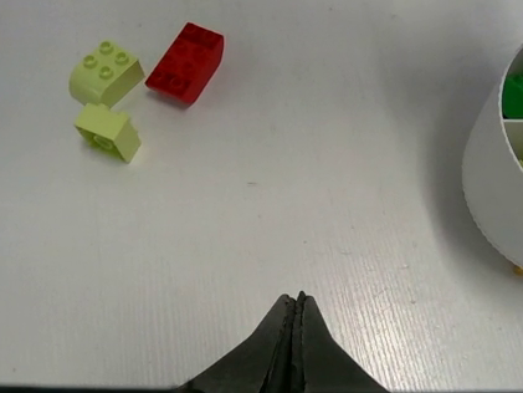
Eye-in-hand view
- How far forward of the tool tip is the lime brick near (108,72), along the tool axis (millimeters)? Leave out the unit.
= 238
- Tell me the sideways offset of the lime brick near (108,72) relative to the end effector. Report lengths in millimeters. Leave out the unit. Positive means right.
= -146
